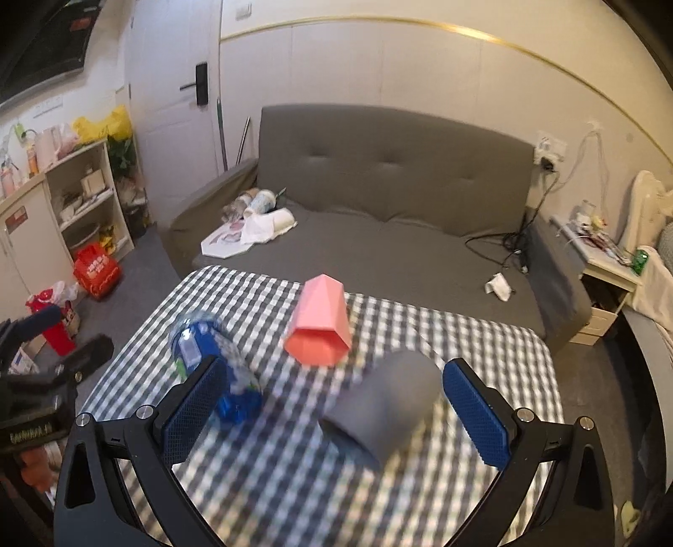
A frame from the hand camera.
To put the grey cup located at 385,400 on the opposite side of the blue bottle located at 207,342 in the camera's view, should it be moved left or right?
left
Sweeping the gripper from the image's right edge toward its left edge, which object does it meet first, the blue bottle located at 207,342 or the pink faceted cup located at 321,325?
the pink faceted cup
